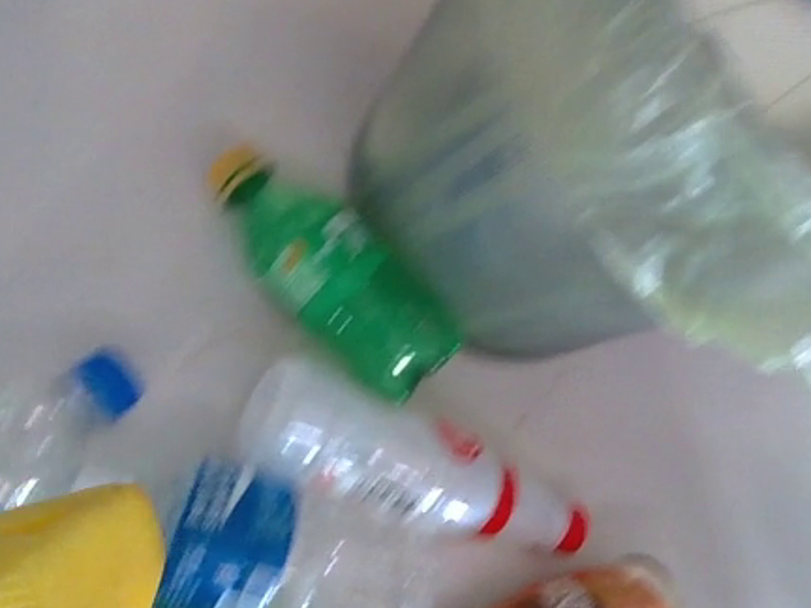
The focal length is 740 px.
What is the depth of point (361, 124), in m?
0.476
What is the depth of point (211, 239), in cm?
40.1
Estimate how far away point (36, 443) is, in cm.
29.9
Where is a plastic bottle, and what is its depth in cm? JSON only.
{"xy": [427, 477], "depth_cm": 36.4}
